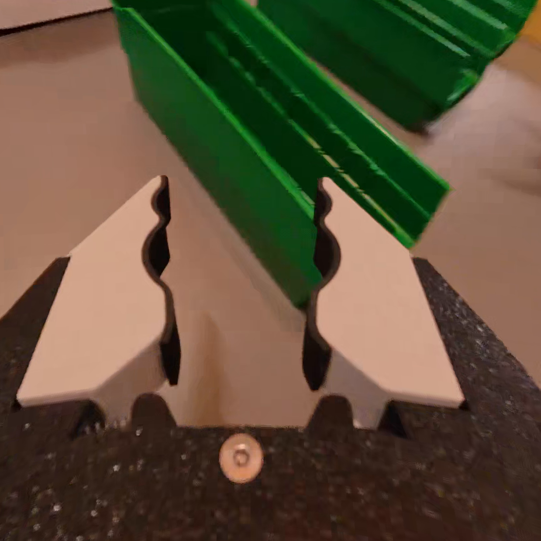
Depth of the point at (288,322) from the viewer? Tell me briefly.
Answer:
It's 0.276 m away.
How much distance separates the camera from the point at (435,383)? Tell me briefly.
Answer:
Looks like 0.070 m.
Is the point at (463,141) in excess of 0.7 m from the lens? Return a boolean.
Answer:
False
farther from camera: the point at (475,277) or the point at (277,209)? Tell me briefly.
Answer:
My answer is the point at (475,277).
